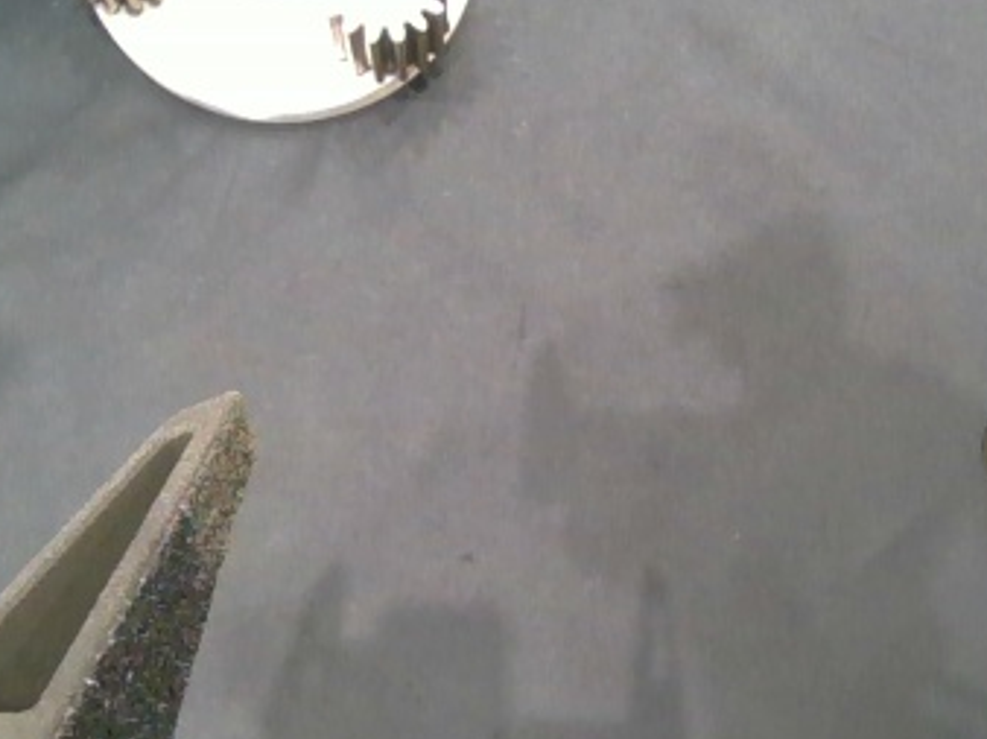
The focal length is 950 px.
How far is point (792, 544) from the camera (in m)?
0.322
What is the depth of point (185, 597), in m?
0.103
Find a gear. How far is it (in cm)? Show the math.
Pixel: (389, 21)
Edges: (337, 10), (448, 10)
Span in the image = 448 − 337 = 111 px
Actual span ≈ 3.6 cm
Distance = focal length × actual span / span in the image = 950 × 3.6 / 111 = 30.8 cm
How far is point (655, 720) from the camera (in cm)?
31.1
